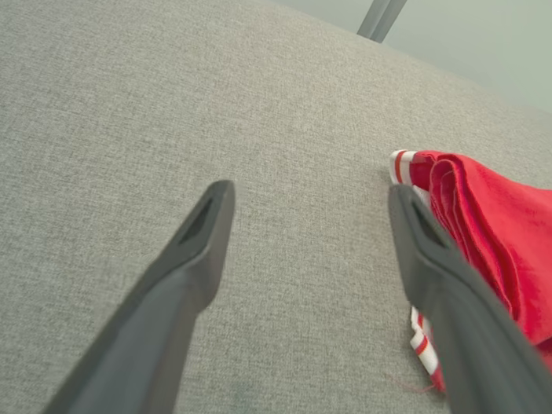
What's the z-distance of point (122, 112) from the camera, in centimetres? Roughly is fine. Approximately 23 cm.
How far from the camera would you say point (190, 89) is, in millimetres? Depth: 256 mm.
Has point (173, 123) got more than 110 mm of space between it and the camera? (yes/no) Yes
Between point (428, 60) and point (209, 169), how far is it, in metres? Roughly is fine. Somewhere around 0.73 m.
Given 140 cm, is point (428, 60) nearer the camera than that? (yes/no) Yes
